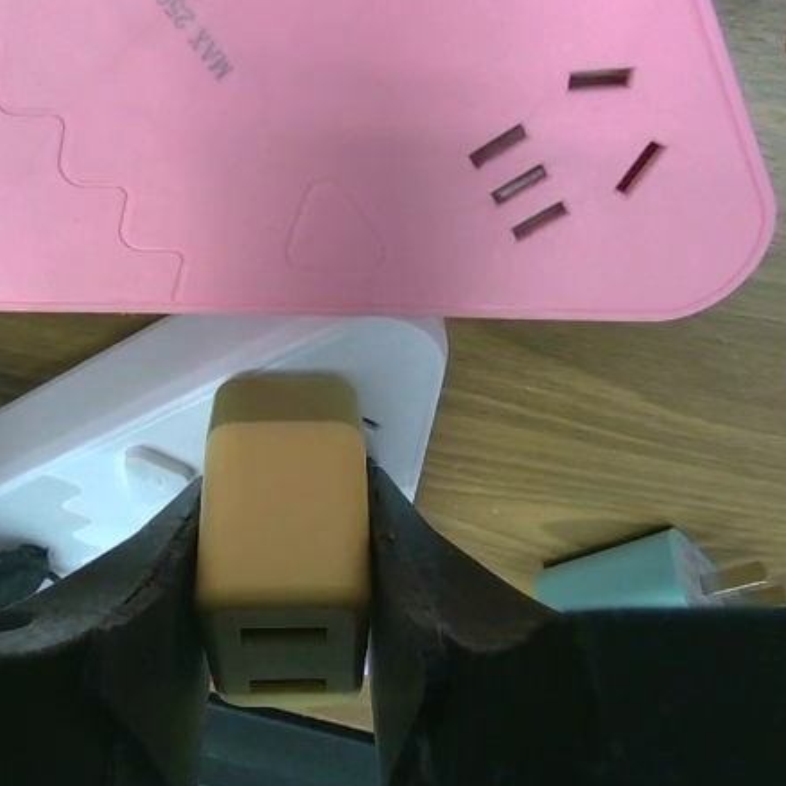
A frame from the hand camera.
If the tan plug were knocked directly away from the white strip at (101, 451), would it slide toward the left or right edge of the picture? Format: JSON
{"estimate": "right"}
Which of the white strip at (101, 451) or the pink strip at (280, 119) would a right-to-left scan of the image pass over second? Format: JSON
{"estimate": "the white strip"}
